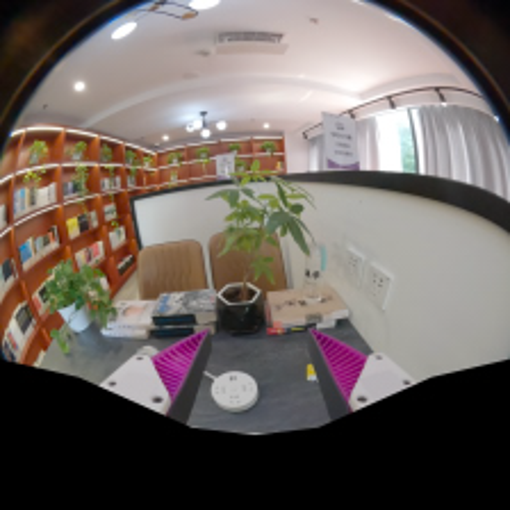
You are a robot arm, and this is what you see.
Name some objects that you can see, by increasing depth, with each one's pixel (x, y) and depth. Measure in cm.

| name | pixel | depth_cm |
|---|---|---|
| round white power strip | [233, 392] | 34.2 |
| white wall socket | [379, 283] | 39.9 |
| white wall socket | [356, 260] | 49.3 |
| white banner | [340, 137] | 54.4 |
| book | [199, 306] | 56.5 |
| book | [288, 308] | 58.4 |
| brown chair | [176, 265] | 103.4 |
| brown chair | [226, 269] | 110.0 |
| white banner | [224, 162] | 147.7 |
| green potted plant | [105, 155] | 200.1 |
| ceiling chandelier | [199, 124] | 223.5 |
| green potted plant | [174, 158] | 412.8 |
| green potted plant | [267, 146] | 427.9 |

